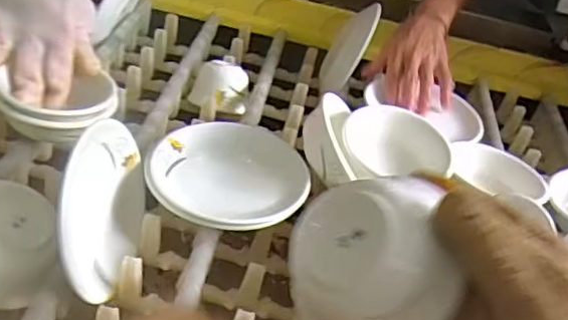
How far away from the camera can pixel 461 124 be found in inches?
30.05

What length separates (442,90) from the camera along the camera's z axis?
30.69 inches

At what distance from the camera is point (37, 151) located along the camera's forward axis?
24.07 inches

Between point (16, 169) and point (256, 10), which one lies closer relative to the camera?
point (16, 169)

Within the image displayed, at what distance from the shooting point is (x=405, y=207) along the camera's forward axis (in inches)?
13.38

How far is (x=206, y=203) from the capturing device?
0.554 m

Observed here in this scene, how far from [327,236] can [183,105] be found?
0.469 meters

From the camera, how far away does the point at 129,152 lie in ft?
1.843

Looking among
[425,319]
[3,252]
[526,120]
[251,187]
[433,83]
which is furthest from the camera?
[526,120]

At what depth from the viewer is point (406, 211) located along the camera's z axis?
0.338 m

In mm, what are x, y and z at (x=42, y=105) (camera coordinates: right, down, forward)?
(-239, -54, 608)

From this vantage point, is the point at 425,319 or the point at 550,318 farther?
the point at 425,319

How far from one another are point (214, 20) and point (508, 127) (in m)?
0.449

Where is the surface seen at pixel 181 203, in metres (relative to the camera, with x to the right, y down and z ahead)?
(-0.091, 0.038, 0.543)

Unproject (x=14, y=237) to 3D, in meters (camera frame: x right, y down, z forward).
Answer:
(-0.209, 0.060, 0.478)

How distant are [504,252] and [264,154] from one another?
34.5 centimetres

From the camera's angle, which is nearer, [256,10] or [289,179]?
[289,179]

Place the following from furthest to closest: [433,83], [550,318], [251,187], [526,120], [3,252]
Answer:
[526,120], [433,83], [251,187], [3,252], [550,318]

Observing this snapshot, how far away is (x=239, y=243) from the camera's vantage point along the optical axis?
604mm

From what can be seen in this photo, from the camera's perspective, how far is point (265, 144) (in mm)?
630

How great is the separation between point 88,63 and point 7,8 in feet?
0.296

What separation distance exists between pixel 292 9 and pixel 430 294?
671 mm
